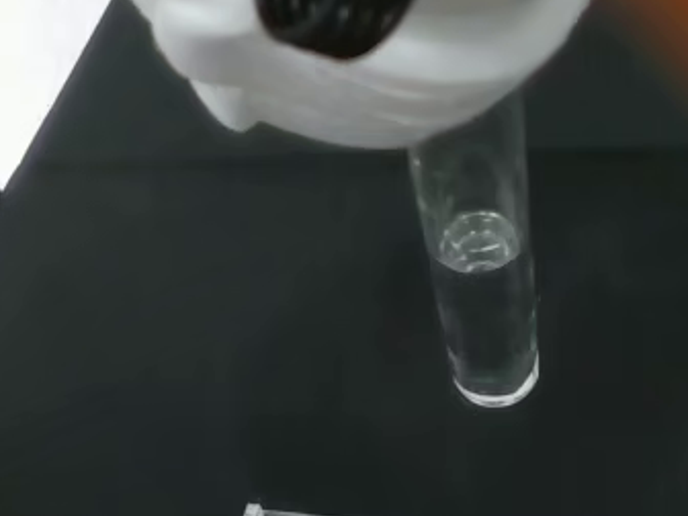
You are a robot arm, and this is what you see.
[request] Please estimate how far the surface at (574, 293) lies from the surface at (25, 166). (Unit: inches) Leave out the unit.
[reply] 12.7
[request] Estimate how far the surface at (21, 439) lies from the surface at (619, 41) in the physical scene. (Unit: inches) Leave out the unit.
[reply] 14.5
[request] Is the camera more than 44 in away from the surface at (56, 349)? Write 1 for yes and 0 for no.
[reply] 0
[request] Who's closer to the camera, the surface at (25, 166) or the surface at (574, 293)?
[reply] surface at (574, 293)
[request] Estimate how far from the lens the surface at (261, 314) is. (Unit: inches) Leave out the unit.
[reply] 22.9
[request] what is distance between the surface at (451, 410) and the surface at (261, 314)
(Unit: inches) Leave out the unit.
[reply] 4.3
